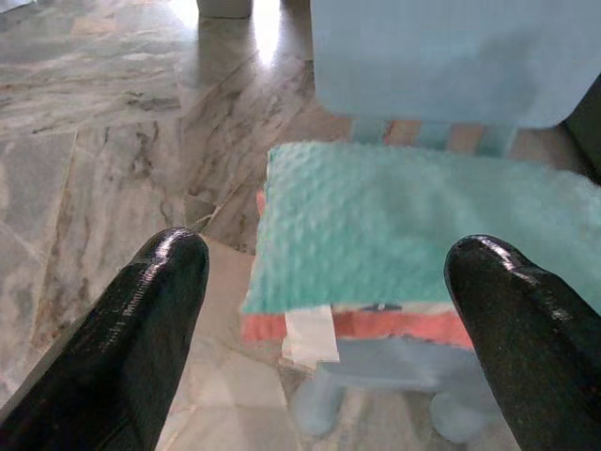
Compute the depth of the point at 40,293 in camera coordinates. 85.8 cm
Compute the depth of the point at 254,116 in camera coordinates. 125.8 cm
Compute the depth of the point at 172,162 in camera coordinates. 111.8 cm
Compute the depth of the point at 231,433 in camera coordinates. 70.6 cm
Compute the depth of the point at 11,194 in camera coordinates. 102.3 cm
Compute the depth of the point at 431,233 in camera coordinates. 40.5 cm
